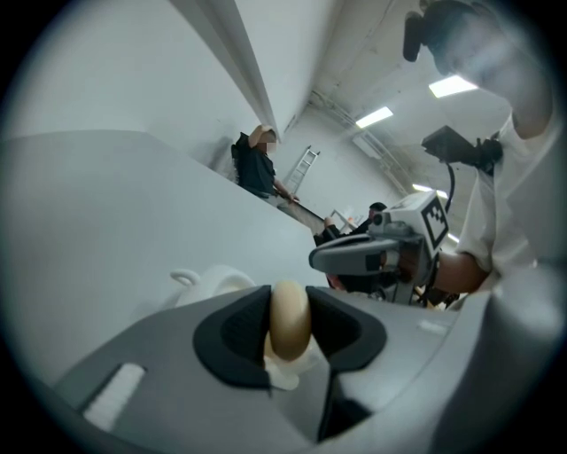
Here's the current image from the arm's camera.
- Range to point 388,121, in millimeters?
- 2134 mm.
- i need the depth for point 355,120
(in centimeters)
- 260.2 cm.
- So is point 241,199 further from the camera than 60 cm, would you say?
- No.
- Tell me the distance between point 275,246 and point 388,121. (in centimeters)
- 381.5 cm.
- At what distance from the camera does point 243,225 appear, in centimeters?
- 31.4 cm.
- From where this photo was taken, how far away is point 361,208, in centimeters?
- 417.8 cm.
